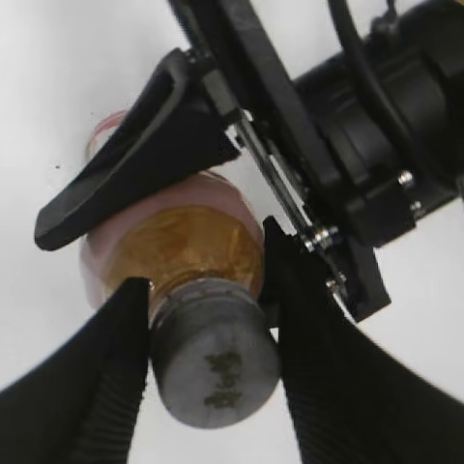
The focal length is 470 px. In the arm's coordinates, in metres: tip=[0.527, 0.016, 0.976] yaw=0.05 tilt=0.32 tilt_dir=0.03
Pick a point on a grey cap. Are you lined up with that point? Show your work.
Grey cap: at (216, 372)
Where the gripper would land: (216, 313)
Offset right in the picture ≈ -0.006 m
Offset up in the picture ≈ 0.000 m
Picture right, in the arm's axes = (cos(yaw), sin(yaw)) = (cos(0.05), sin(0.05)) = (0.999, 0.050)
Picture up, in the arm's axes = (-sin(yaw), cos(yaw)) = (-0.050, 0.999)
Move = offset right × picture right + offset up × picture up = -0.006 × (0.999, 0.050) + 0.000 × (-0.050, 0.999) = (-0.006, 0.000) m
Target = tip + move = (0.527, 0.016) + (-0.006, 0.000) = (0.521, 0.016) m
Length of the move = √((-0.006)² + 0.000²) = 0.006 m
Lined up (within 0.02 m)? 0.006 < 0.02, so yes
